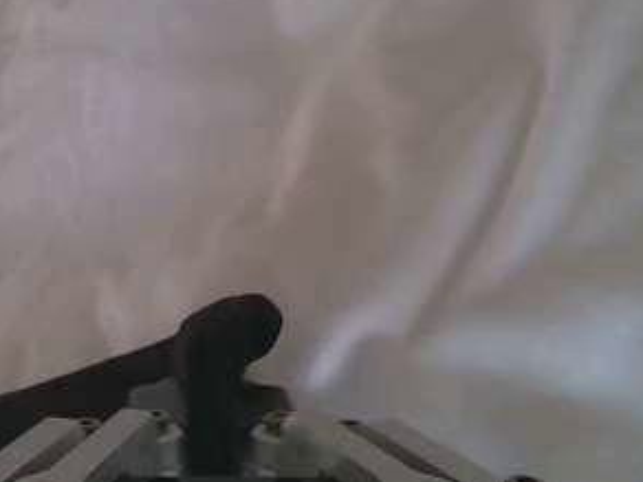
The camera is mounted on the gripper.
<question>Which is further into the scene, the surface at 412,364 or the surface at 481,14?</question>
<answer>surface at 481,14</answer>
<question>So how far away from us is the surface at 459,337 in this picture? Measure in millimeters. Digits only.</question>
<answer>210</answer>
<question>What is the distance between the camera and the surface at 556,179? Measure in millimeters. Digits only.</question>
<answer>222</answer>
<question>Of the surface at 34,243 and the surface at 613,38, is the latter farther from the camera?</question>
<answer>no</answer>
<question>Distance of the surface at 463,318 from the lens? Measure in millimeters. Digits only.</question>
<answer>213</answer>
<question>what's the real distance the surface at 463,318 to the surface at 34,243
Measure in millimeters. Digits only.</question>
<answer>201</answer>
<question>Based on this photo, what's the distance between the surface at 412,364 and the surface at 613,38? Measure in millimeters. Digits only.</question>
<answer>101</answer>
